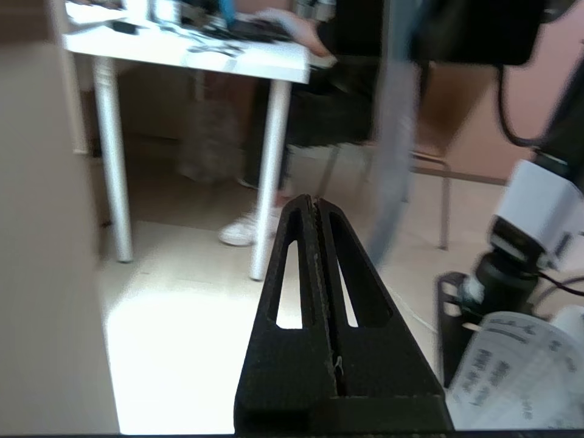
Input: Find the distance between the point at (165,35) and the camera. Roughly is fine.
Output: About 106 centimeters from the camera.
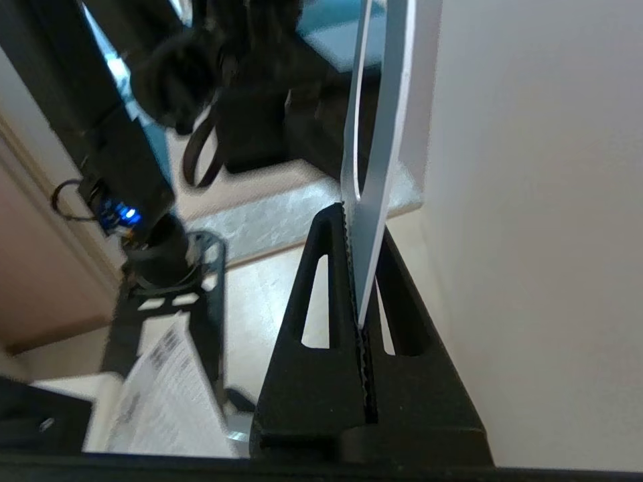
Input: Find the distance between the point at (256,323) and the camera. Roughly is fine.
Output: About 115 centimeters from the camera.
